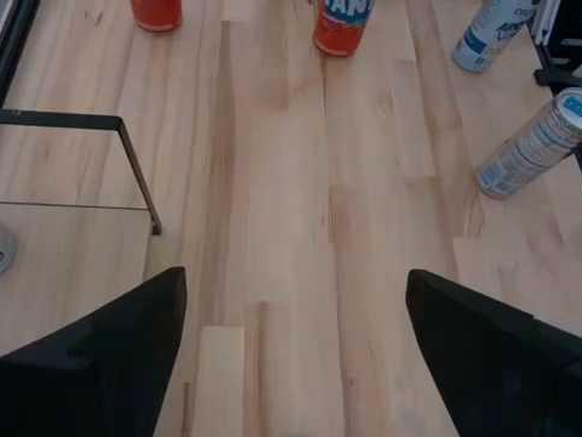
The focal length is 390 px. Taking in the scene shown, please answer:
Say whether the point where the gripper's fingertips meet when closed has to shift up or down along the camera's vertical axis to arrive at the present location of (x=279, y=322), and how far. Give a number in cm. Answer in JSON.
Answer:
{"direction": "down", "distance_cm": 8.3}

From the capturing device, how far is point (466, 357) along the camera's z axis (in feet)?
0.278

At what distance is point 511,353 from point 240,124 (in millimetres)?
445

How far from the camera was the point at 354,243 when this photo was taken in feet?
1.431

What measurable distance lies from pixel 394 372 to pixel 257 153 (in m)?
0.279

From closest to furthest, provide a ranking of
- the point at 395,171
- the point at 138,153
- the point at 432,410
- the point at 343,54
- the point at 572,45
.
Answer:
the point at 432,410
the point at 138,153
the point at 395,171
the point at 343,54
the point at 572,45

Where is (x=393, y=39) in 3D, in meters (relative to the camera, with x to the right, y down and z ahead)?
(0.149, -0.262, 0.582)

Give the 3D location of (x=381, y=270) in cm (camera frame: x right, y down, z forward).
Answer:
(9.7, 5.6, 42.7)

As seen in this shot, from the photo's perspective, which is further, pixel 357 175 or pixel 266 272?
pixel 357 175

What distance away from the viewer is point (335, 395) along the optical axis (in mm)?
368

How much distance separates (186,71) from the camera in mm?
505

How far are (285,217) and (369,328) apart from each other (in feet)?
0.476

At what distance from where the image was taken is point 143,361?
0.233ft

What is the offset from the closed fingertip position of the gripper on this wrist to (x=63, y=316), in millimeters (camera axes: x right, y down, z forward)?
(-196, 62, 208)

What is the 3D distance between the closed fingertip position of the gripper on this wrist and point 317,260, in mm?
314

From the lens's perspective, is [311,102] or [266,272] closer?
[266,272]

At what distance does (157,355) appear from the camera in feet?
0.256

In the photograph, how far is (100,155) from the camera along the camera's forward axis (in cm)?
43.6

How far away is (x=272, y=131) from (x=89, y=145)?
215mm

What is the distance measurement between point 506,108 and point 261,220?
0.384 m

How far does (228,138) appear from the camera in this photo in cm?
47.0

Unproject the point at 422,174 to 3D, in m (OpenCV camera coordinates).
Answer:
(0.160, -0.054, 0.489)

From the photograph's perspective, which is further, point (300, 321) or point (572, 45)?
point (572, 45)

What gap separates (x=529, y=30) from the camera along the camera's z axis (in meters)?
0.633

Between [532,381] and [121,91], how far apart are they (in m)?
0.515

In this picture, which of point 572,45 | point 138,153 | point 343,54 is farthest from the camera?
point 572,45

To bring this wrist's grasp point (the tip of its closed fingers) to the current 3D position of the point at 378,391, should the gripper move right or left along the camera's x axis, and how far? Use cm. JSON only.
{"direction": "right", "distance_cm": 7.9}
